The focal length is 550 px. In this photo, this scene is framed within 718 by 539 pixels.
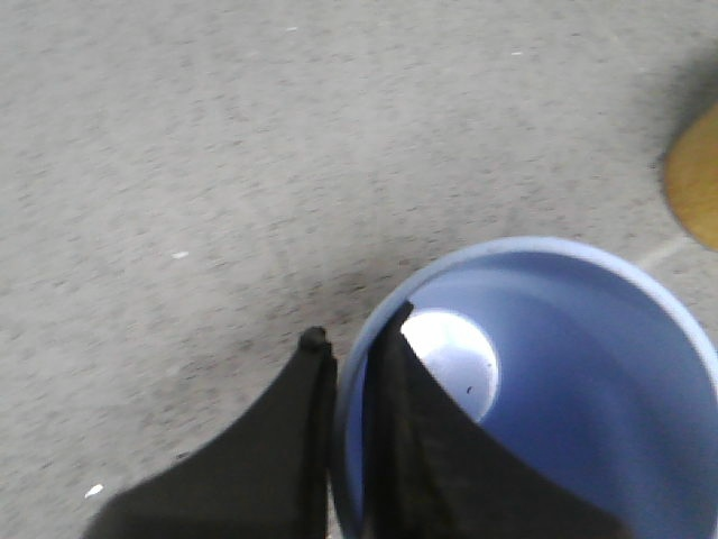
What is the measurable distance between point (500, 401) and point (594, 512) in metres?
0.122

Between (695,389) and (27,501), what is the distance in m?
0.284

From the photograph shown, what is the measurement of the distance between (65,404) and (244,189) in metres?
0.140

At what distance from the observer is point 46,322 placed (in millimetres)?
286

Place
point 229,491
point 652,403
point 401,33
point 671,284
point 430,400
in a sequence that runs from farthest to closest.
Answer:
point 401,33 > point 671,284 > point 652,403 > point 430,400 > point 229,491

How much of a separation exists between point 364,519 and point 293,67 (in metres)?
0.276

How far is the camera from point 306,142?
0.312 m

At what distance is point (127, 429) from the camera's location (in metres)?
0.269

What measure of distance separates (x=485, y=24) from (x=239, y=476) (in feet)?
1.055

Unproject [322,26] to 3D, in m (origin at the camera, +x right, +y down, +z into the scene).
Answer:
(-0.023, -0.132, 0.334)

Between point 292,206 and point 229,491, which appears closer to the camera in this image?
point 229,491

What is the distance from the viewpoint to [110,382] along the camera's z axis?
27.6 centimetres

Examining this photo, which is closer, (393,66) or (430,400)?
(430,400)

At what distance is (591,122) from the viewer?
308 mm

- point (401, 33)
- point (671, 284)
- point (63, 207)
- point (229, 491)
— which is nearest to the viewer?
point (229, 491)

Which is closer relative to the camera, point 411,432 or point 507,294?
point 411,432

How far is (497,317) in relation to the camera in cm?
17.4

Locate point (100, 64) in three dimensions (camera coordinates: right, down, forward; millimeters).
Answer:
(-155, -108, 332)

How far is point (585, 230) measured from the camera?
29.0 centimetres

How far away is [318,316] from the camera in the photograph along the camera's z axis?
282 mm

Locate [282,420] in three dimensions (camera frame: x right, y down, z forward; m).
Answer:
(-0.011, 0.026, 0.081)

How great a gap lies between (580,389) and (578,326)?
0.018 m

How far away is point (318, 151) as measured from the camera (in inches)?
12.20
